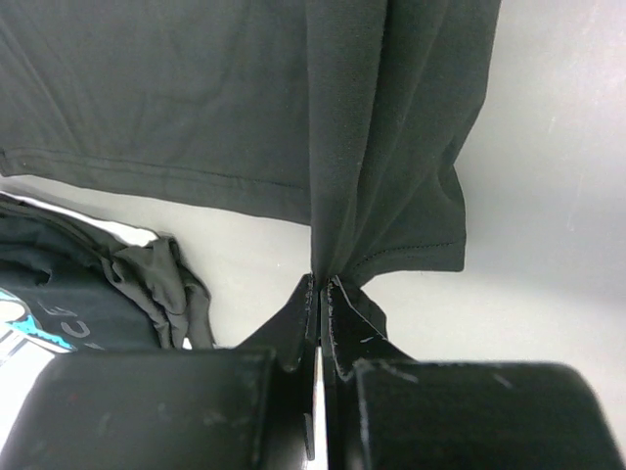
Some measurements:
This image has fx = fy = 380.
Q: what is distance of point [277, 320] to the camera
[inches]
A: ~3.9 inches
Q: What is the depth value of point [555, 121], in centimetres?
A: ~13.7 centimetres
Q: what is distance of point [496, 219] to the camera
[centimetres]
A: ~17.3 centimetres
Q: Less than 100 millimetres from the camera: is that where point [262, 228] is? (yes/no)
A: No
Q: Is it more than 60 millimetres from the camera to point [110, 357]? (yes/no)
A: No
